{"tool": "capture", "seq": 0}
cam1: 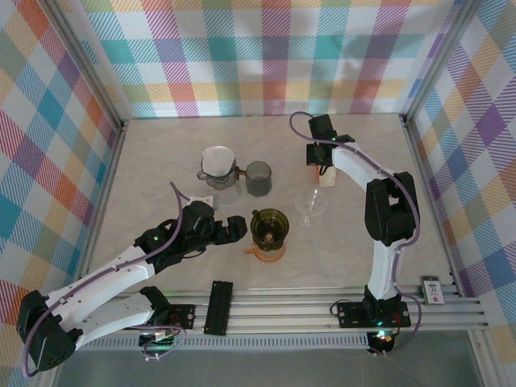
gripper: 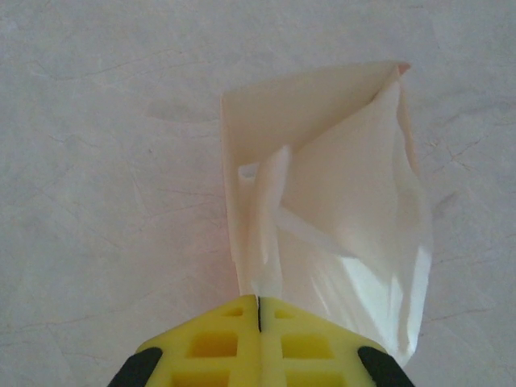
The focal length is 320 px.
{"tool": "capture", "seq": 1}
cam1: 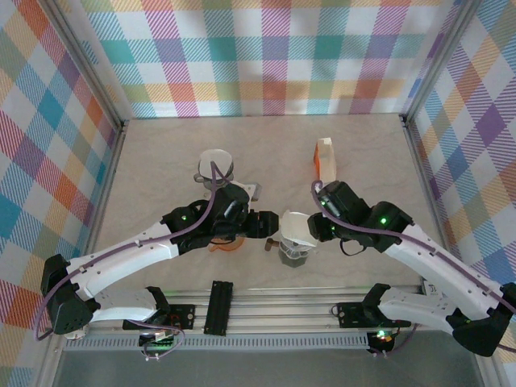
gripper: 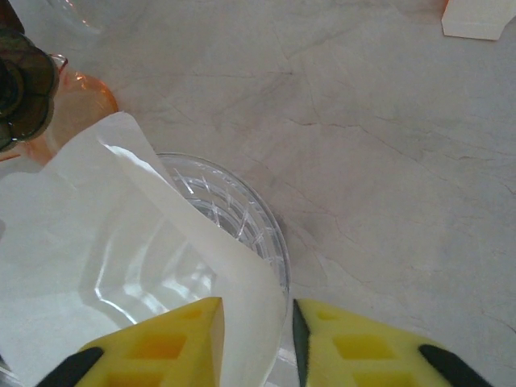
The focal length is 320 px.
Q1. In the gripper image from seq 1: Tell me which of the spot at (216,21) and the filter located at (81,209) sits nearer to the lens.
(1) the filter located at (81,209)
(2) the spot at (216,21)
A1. 1

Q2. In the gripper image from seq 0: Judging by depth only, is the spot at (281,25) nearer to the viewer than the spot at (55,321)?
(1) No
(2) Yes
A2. 1

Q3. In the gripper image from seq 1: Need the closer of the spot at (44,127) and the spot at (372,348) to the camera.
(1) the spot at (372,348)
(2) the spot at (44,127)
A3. 1

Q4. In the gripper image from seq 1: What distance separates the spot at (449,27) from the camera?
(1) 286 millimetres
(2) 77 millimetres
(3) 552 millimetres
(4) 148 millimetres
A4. 1

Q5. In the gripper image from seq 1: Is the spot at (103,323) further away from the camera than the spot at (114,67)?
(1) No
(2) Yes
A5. 1

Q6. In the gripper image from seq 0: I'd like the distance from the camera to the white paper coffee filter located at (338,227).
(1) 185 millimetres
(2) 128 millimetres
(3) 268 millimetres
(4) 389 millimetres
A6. 1

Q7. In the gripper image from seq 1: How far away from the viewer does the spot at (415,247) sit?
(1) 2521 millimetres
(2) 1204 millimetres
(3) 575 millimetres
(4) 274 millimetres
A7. 4

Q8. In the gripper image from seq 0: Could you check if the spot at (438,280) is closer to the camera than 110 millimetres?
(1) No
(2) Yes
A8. 1

